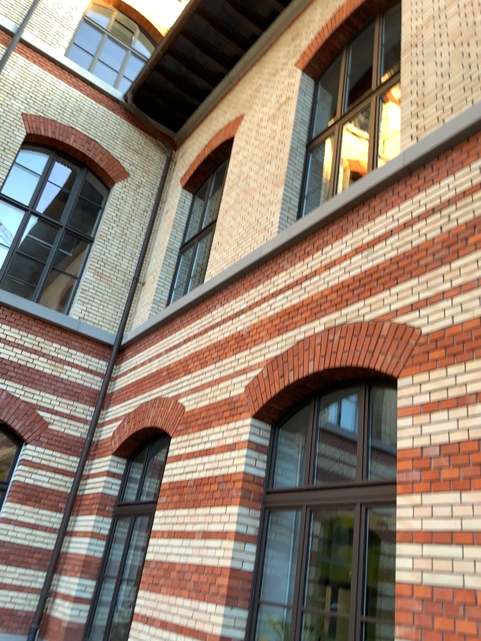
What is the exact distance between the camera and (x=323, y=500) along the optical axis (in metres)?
4.13

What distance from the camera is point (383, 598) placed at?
363 centimetres

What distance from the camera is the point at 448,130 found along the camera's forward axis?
165 inches

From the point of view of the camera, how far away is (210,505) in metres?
4.92

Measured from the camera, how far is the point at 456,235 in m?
3.78

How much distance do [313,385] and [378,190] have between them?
6.09 feet

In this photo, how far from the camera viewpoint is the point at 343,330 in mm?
4453

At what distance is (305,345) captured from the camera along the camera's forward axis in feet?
15.7

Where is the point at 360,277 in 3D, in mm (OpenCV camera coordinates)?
(1033, -307, 4539)

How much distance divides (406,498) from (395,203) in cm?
245

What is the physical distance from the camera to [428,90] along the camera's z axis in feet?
15.0

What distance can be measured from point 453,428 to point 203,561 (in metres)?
2.65

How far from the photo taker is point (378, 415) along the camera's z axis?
414 centimetres

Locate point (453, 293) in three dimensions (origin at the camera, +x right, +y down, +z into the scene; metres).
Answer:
(1.46, -0.14, 3.62)

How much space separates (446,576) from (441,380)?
1144 mm

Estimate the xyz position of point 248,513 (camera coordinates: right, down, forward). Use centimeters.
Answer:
(7, 173, 462)
